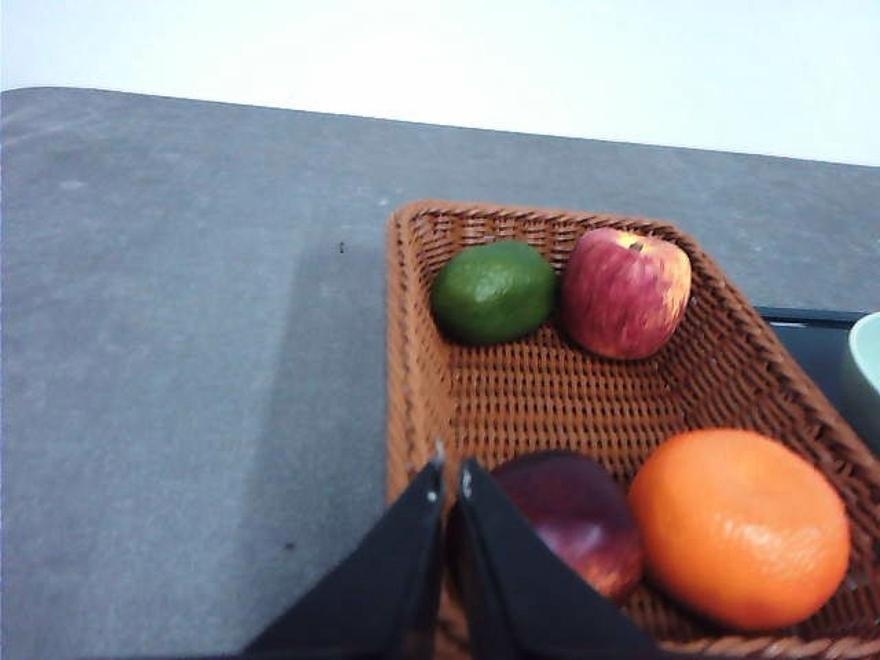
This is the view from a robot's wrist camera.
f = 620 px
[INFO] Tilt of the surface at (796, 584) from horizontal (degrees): 53 deg
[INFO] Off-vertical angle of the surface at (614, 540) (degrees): 56 deg
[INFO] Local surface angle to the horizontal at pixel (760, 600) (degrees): 70 deg
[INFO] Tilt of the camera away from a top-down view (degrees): 54 deg
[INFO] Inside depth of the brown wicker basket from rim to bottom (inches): 2 inches
